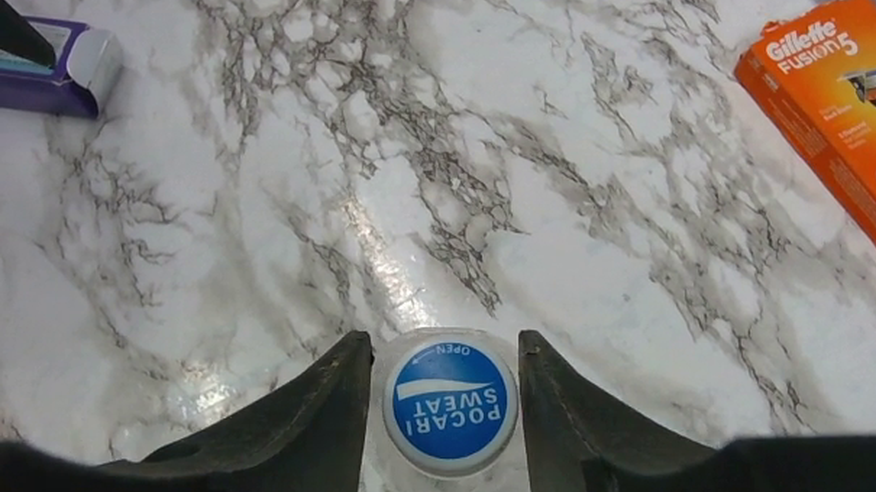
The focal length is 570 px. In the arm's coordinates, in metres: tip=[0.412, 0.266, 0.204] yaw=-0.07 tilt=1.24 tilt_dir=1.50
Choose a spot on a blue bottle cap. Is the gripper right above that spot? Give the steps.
Blue bottle cap: pixel (465, 440)
Spot straight below the gripper: (452, 423)
Error right in the picture ≈ 0.006 m
Error up in the picture ≈ -0.023 m
Picture right, in the arm's axes = (cos(yaw), sin(yaw)) = (cos(-0.07), sin(-0.07)) = (0.998, -0.070)
Picture up, in the arm's axes = (-sin(yaw), cos(yaw)) = (0.070, 0.998)
Move = error right × picture right + error up × picture up = 0.006 × (0.998, -0.070) + (-0.023) × (0.070, 0.998) = (0.004, -0.023) m
Target = tip + move = (0.412, 0.266) + (0.004, -0.023) = (0.416, 0.243) m
Length of the move = √(0.004² + (-0.023)²) = 0.023 m
Lined up (within 0.02 m)? 0.023 ≥ 0.02, so no
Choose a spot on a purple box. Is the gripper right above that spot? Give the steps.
Purple box: pixel (76, 87)
Spot straight below the gripper: (452, 423)
Error right in the picture ≈ -0.241 m
Error up in the picture ≈ 0.206 m
Picture right, in the arm's axes = (cos(yaw), sin(yaw)) = (cos(-0.07), sin(-0.07)) = (0.998, -0.070)
Picture up, in the arm's axes = (-sin(yaw), cos(yaw)) = (0.070, 0.998)
Move = error right × picture right + error up × picture up = -0.241 × (0.998, -0.070) + 0.206 × (0.070, 0.998) = (-0.226, 0.222) m
Target = tip + move = (0.412, 0.266) + (-0.226, 0.222) = (0.186, 0.488) m
Length of the move = √((-0.226)² + 0.222²) = 0.317 m
Lined up (within 0.02 m)? 0.317 ≥ 0.02, so no
